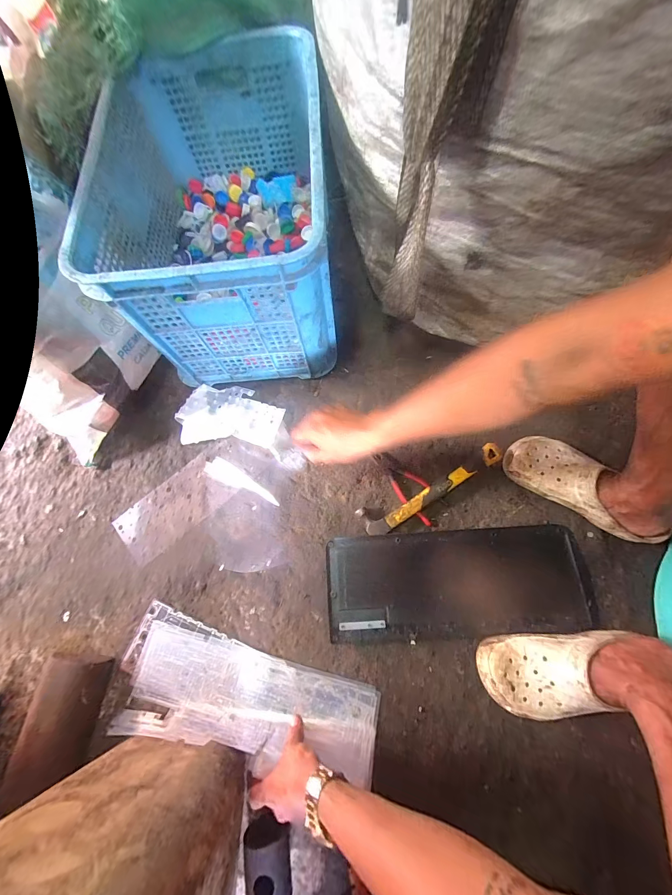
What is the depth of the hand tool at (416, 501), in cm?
58.4
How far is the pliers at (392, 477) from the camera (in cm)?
61.4
